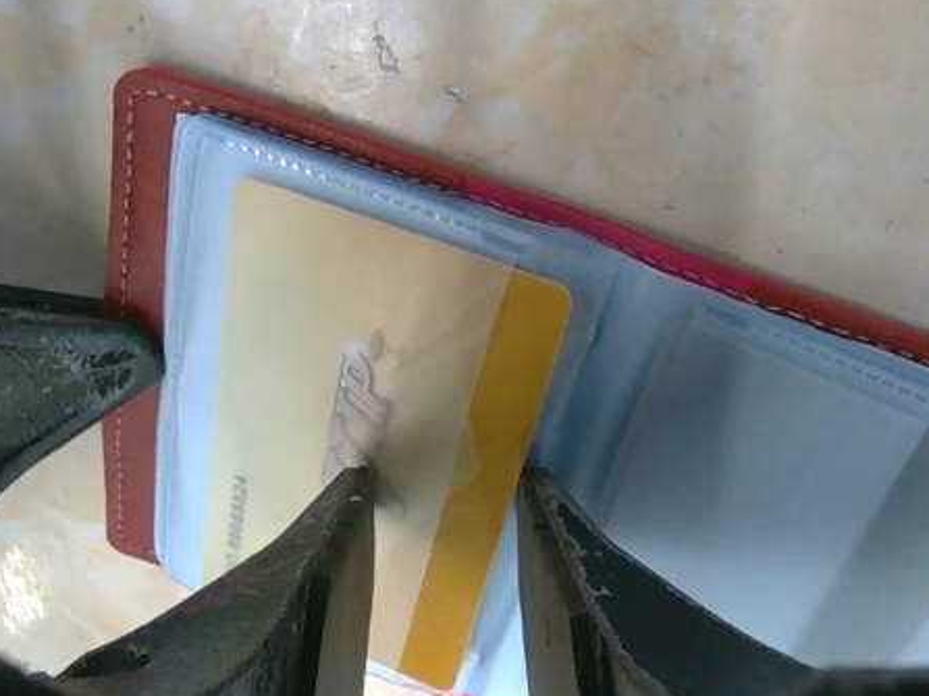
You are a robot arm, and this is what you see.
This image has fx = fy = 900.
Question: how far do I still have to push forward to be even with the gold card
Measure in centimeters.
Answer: 1.3cm.

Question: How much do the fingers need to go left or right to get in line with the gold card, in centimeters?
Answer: 0.8cm to the left.

